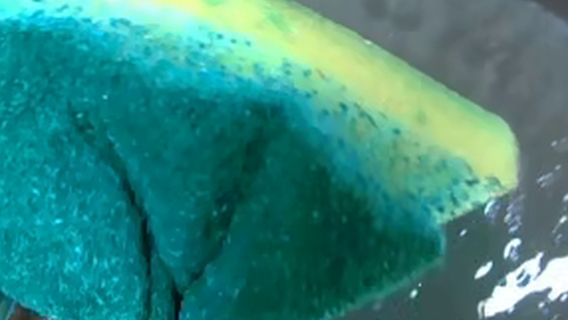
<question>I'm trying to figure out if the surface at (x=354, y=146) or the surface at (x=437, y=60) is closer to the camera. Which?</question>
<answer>the surface at (x=354, y=146)</answer>
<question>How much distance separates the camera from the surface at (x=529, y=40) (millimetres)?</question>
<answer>321 mm</answer>
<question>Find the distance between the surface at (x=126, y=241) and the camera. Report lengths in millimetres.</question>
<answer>73 mm</answer>
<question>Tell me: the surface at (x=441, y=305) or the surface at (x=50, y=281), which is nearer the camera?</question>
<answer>the surface at (x=50, y=281)</answer>
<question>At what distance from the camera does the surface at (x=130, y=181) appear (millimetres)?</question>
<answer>73 mm</answer>
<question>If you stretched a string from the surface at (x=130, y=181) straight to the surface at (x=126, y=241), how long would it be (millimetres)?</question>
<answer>7 mm</answer>
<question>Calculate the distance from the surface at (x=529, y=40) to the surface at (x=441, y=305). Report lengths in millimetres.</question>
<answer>132 mm</answer>
